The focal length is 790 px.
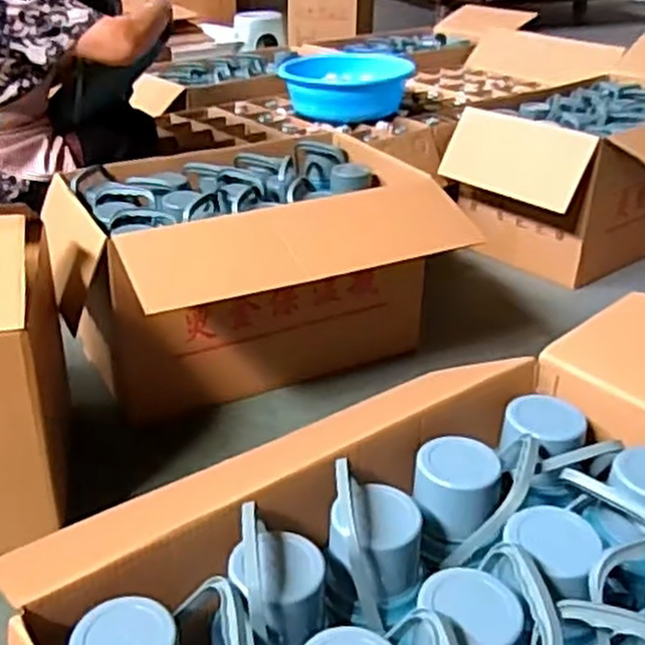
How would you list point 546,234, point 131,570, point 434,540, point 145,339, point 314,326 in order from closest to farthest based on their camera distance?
point 131,570 → point 434,540 → point 145,339 → point 314,326 → point 546,234

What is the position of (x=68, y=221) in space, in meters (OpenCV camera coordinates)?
(-0.480, -0.192, 1.457)

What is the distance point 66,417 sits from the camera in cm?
142.3

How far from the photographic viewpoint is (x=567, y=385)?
986mm

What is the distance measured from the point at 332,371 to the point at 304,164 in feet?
1.565

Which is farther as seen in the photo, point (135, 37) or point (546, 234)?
point (546, 234)

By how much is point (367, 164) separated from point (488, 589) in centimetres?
119.4

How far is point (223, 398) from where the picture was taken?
1565mm

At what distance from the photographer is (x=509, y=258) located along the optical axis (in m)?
2.136

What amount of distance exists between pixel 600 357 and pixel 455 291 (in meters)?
1.042

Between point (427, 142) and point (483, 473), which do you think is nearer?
point (483, 473)

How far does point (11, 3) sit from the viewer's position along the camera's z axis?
147.7 cm

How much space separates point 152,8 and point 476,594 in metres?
1.378

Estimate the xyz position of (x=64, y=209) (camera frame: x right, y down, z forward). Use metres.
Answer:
(-0.488, -0.214, 1.458)

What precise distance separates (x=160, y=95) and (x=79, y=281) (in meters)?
1.061

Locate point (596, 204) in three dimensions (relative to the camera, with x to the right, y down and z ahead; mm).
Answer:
(658, -287, 1961)

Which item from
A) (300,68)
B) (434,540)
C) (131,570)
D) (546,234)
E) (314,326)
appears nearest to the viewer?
(131,570)

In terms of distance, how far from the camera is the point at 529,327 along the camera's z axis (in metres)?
2.071

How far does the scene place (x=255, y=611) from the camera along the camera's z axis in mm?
678

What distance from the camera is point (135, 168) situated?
166.9cm

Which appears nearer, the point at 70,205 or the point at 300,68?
the point at 70,205

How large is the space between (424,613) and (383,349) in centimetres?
106.3

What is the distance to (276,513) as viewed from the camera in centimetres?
80.8
